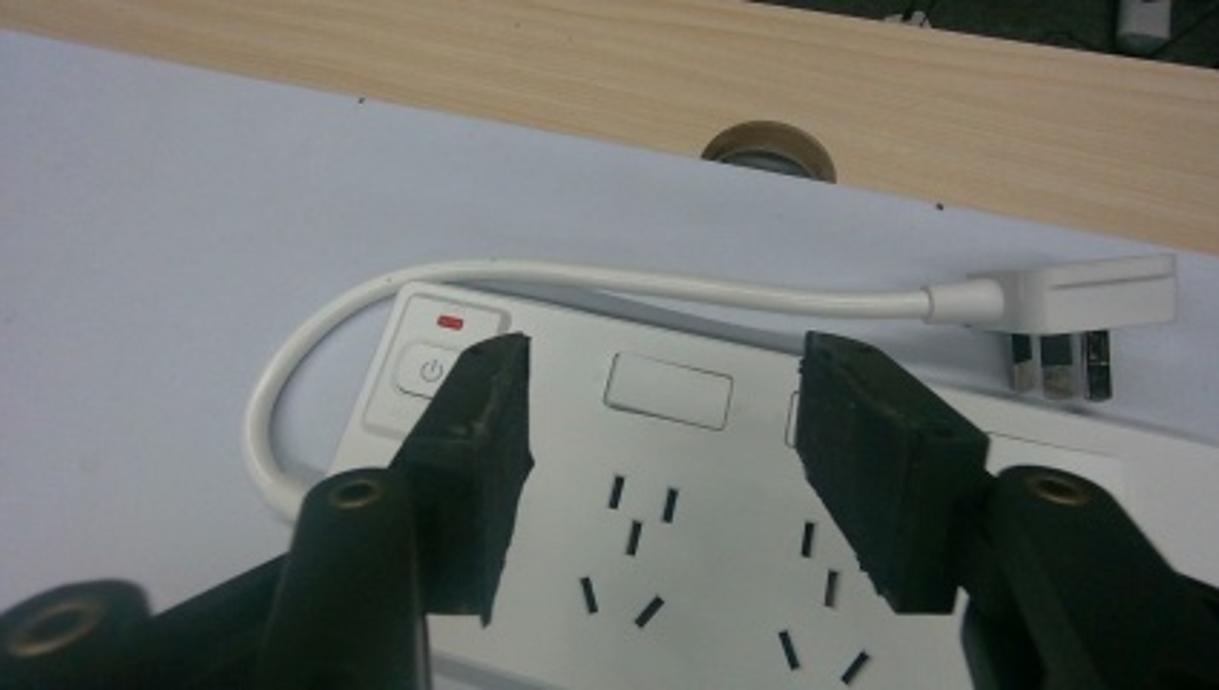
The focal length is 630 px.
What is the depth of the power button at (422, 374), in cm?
15.8
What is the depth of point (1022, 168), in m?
0.22
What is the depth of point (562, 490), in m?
0.15
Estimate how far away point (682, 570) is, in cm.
13.7
